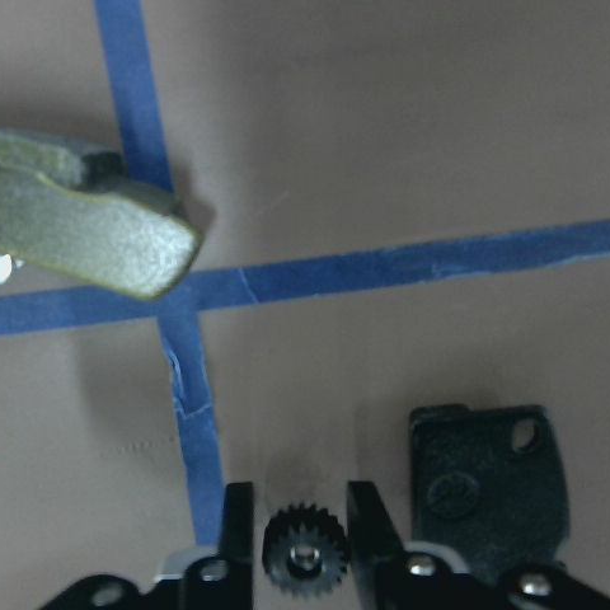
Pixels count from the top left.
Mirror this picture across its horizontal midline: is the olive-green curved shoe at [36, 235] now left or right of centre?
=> left
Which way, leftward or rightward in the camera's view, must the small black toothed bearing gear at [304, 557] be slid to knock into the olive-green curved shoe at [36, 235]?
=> leftward
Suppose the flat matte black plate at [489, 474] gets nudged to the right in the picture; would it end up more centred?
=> no
